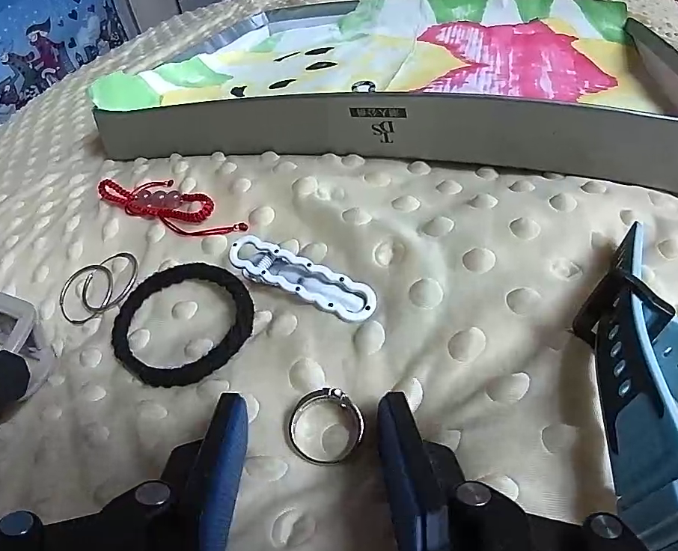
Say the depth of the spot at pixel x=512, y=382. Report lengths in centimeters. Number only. 10.8
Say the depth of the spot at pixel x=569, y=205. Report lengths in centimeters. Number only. 15.1
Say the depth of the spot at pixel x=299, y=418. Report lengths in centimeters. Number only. 11.7
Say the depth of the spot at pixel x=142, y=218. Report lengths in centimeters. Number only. 19.5
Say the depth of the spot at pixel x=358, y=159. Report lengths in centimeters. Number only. 19.6
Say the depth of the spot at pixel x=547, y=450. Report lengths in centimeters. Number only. 9.2
